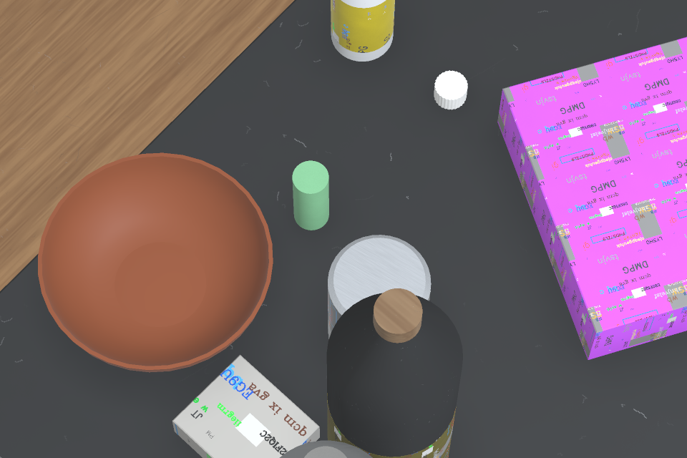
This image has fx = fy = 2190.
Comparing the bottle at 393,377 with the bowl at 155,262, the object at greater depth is the bowl.
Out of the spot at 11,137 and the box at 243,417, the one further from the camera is the spot at 11,137.
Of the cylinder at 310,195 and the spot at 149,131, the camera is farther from the spot at 149,131.
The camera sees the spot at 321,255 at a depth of 1.69 meters.
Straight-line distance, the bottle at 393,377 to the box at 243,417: 0.26 meters.
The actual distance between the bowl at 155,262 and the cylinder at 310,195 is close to 0.14 meters.
